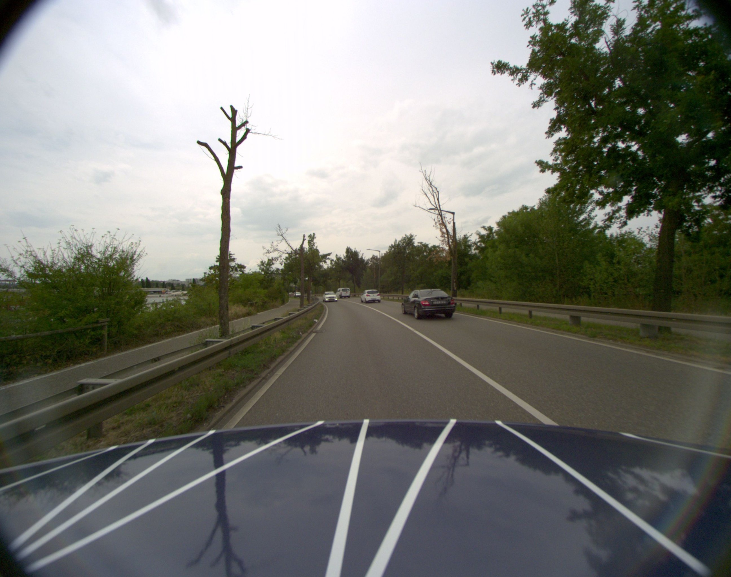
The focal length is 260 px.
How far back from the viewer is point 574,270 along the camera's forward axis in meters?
15.9

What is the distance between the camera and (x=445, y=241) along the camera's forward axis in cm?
1839

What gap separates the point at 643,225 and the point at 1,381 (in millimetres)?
13437

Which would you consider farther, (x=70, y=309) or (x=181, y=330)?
(x=181, y=330)

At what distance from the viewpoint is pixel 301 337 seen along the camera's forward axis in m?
9.00

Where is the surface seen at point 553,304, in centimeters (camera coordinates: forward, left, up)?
(1556, -1128, -80)

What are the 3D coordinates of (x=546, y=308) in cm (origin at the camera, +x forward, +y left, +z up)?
(1637, -1143, -107)

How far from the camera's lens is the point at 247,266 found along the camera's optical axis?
3119cm

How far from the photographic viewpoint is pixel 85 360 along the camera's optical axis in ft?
18.1

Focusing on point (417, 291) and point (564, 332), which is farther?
point (417, 291)

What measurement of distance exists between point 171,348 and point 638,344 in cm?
1264

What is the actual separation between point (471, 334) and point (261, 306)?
14.2 metres

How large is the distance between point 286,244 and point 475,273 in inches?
1017

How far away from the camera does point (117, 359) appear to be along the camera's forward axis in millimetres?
6073

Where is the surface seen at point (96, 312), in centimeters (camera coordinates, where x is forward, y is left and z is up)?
(581, 613, -48)

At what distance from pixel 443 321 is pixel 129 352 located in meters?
9.89

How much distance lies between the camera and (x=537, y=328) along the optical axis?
400 inches

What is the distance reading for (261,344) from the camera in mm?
5818

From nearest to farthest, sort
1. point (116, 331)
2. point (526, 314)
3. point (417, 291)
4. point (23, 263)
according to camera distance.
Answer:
point (23, 263)
point (116, 331)
point (526, 314)
point (417, 291)

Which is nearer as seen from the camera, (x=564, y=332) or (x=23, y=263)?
(x=23, y=263)

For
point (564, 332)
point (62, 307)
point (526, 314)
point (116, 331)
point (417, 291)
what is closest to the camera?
point (62, 307)

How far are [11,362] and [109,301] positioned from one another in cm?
216

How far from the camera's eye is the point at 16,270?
5.31 m
